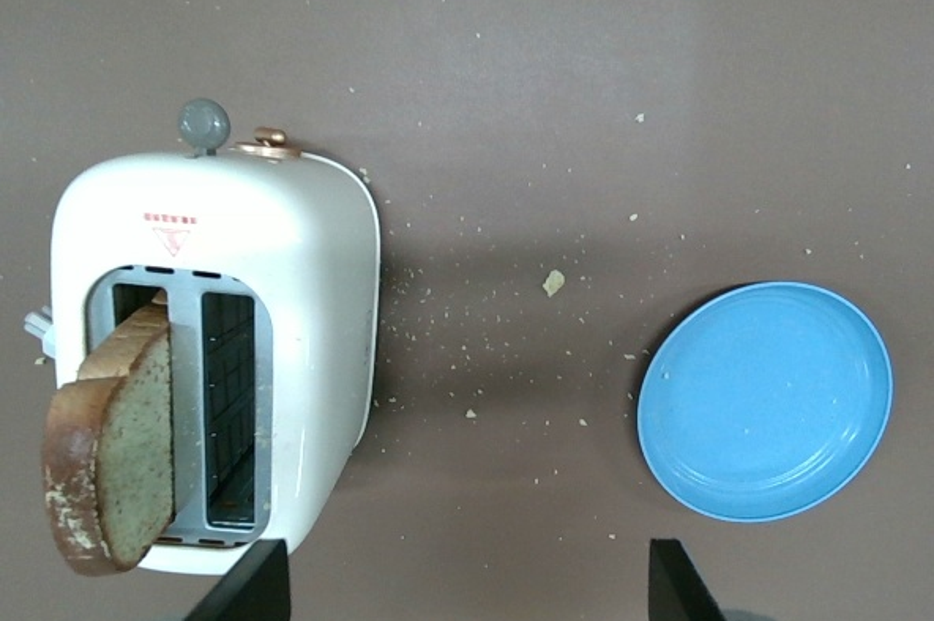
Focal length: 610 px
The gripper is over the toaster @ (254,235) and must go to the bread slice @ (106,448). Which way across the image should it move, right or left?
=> Left
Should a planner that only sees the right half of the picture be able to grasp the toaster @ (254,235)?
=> No
